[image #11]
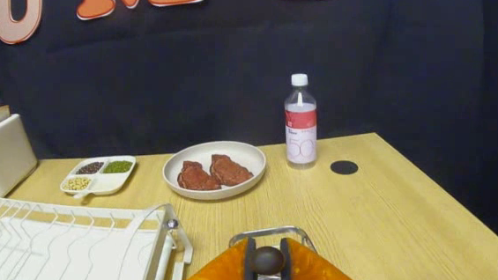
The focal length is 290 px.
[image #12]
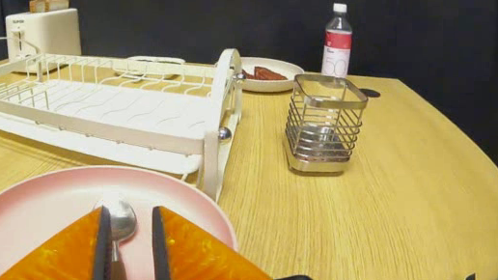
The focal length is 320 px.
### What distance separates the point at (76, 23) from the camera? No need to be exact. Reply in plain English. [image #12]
The scene depth at the point at (76, 23) is 0.63 metres.

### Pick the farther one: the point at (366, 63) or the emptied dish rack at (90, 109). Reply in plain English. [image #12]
Of the point at (366, 63) and the emptied dish rack at (90, 109), the one farther from the camera is the point at (366, 63).

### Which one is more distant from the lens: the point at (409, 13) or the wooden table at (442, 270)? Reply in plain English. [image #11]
Out of the point at (409, 13) and the wooden table at (442, 270), the one further from the camera is the point at (409, 13).

